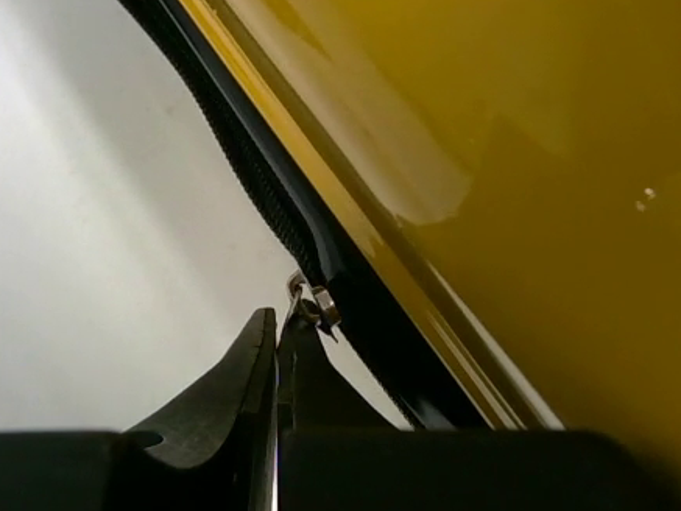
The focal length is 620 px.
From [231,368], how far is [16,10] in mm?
262

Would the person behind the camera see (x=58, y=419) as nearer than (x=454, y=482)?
No

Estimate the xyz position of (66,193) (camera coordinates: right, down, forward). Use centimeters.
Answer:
(-12.4, -2.8, 26.9)

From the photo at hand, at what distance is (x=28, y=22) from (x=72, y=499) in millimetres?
308

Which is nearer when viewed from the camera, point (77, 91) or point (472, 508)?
point (472, 508)

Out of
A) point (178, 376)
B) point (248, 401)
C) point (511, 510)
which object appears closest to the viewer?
point (511, 510)

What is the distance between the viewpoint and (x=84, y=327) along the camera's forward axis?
26.3cm

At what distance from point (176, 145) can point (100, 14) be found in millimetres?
75

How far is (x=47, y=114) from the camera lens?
27.4 cm

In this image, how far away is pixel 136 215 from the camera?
264mm

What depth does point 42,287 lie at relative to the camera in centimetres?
26.7

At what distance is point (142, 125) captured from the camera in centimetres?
26.7

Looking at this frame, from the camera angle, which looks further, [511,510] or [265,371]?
[265,371]

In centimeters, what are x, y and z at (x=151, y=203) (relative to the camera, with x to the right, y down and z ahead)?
(-8.2, -2.3, 26.3)

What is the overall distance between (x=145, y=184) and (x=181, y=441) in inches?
8.29

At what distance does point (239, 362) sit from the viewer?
0.351ft

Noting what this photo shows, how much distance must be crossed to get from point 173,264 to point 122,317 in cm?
3.2

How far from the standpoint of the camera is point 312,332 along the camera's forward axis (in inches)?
4.95

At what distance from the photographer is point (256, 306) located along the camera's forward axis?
25.4cm

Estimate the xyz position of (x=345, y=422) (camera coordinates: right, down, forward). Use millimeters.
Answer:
(0, 22, 81)

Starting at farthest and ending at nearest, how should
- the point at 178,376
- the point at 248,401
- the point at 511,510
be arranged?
the point at 178,376, the point at 248,401, the point at 511,510

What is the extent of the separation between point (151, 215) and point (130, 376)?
0.069 m

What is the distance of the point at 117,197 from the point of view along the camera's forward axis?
0.872 feet
